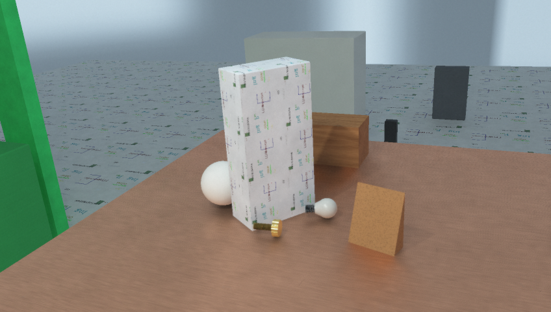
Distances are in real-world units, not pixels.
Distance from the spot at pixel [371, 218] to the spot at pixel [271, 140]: 14 cm
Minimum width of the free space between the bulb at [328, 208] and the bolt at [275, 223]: 4 cm
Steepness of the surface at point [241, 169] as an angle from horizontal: 90 deg
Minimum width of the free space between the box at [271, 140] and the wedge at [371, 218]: 8 cm
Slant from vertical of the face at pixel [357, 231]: 19 deg
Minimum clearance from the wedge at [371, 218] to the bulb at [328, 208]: 4 cm
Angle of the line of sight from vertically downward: 69 deg
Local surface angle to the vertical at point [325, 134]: 0 deg
